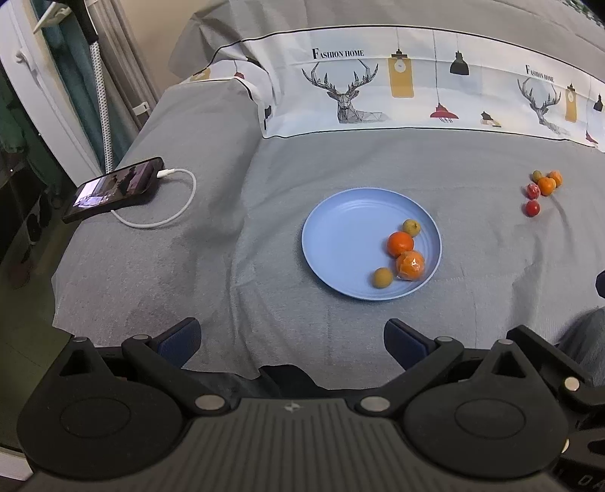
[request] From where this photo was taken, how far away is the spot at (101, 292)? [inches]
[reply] Around 9 in.
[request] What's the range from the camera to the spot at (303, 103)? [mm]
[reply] That's 642 mm.
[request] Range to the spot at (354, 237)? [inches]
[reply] Approximately 16 in.
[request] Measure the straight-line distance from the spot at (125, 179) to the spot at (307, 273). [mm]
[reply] It comes to 273 mm.
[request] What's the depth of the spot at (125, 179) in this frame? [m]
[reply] 0.30 m from the camera.
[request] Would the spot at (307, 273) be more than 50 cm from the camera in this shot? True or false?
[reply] False
